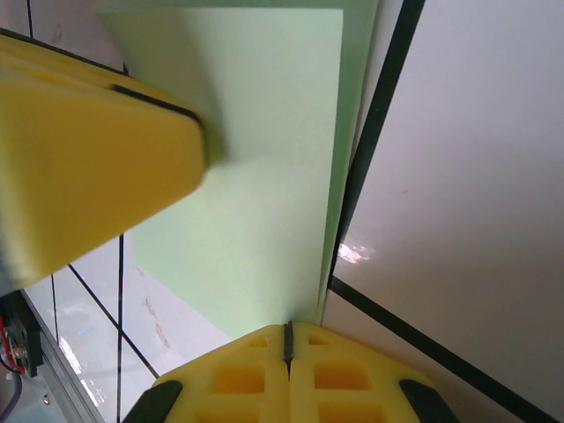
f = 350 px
Query: Let me know whether the spot at [159, 245] is farther from the camera than 10 cm. Answer yes or no.
Result: yes
Query: Let me know whether the paper at [264, 220] is farther from the camera than 20 cm. Answer yes or no.
Result: no
Query: Let me know whether the spot at [359, 111] is farther from the camera than 20 cm. Answer yes or no.
Result: no
Query: Let me know whether the spot at [348, 310] is farther from the camera than 10 cm. Answer yes or no.
Result: no
Query: Let me know whether the spot at [105, 407] is farther from the camera than 50 cm. Answer yes or no.
Result: no
Query: Let me know whether the spot at [544, 184] is farther from the camera than 3 cm. Answer yes or no.
Result: yes
